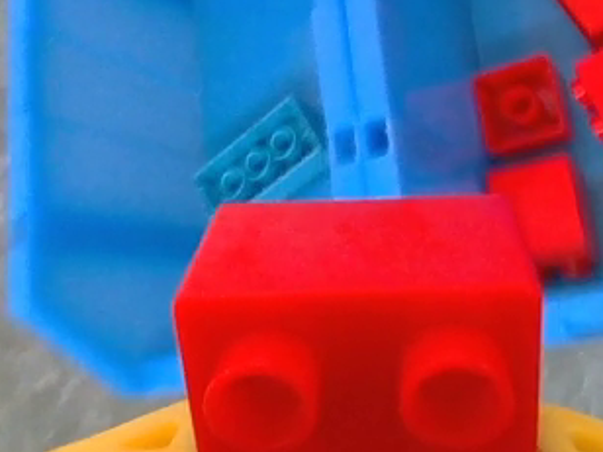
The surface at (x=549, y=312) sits 249 mm from the camera.
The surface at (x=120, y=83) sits 354 mm from the camera.
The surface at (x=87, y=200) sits 325 mm from the camera.
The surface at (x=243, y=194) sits 359 mm from the camera.
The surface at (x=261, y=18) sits 389 mm from the camera.
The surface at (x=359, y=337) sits 67 mm from the camera.
